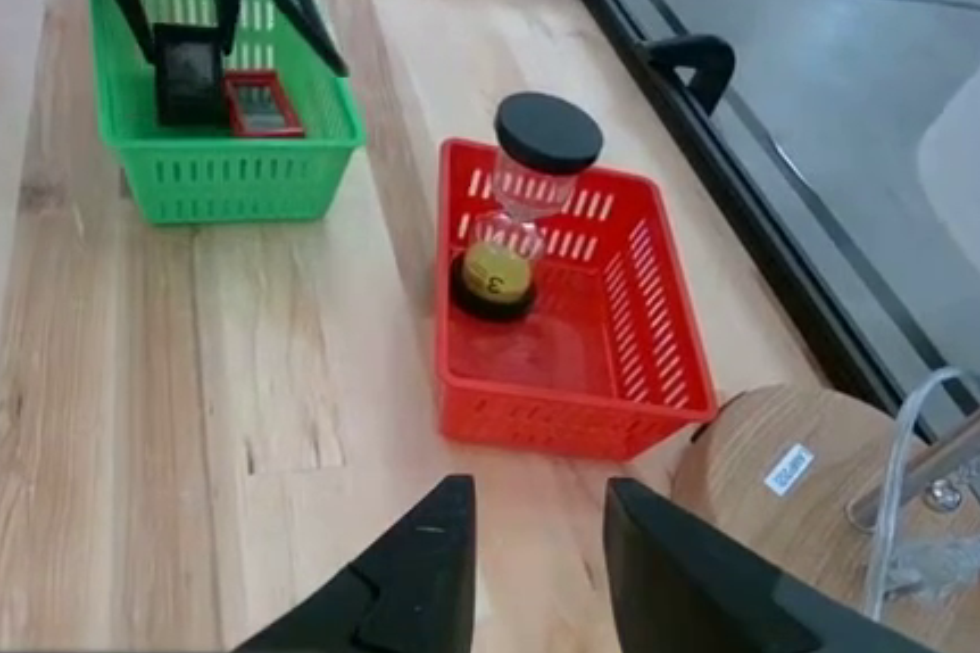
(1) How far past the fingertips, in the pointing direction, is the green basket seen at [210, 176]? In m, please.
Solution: about 0.251 m
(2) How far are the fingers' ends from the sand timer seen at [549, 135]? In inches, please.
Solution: about 9.0 in
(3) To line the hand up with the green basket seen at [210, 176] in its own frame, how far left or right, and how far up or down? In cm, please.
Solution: 13.0 cm to the left; 2.5 cm up
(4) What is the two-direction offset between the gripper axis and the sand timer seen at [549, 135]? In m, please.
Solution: 0.021 m to the right; 0.044 m up
